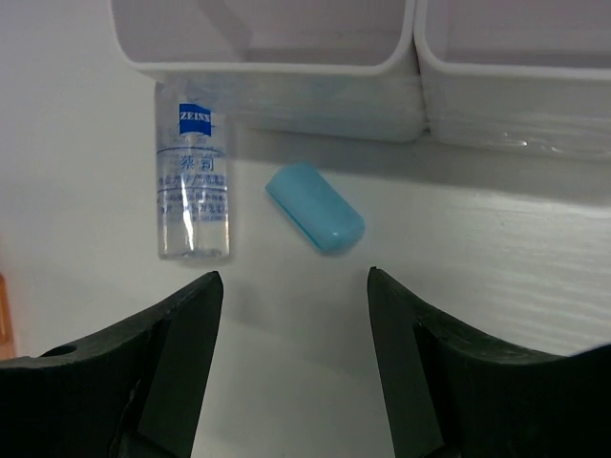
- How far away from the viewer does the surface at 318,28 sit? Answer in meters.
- 0.17m
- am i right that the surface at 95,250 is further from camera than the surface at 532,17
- yep
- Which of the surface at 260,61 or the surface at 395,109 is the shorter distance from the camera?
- the surface at 395,109
